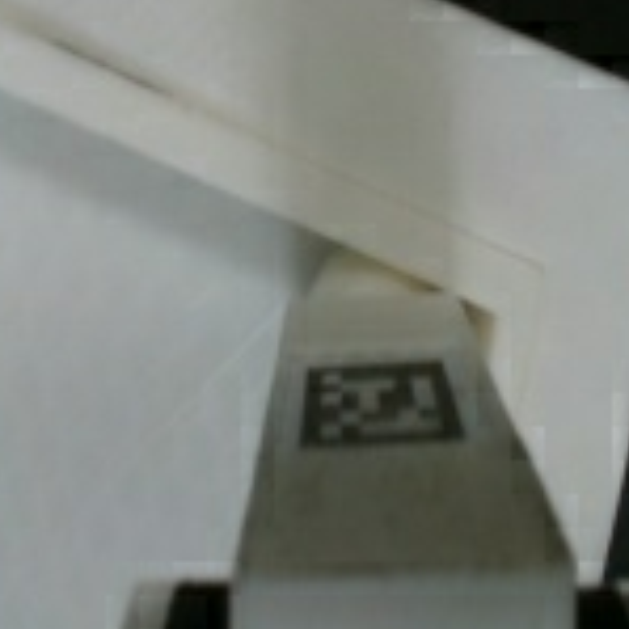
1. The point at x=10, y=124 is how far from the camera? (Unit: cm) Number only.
15.1
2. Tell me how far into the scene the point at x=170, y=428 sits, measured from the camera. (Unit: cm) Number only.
15.9
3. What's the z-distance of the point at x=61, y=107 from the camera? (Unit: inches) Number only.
4.8
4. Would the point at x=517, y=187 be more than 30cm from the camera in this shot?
No.
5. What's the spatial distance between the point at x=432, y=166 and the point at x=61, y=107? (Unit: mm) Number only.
67
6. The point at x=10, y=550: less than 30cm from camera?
Yes.
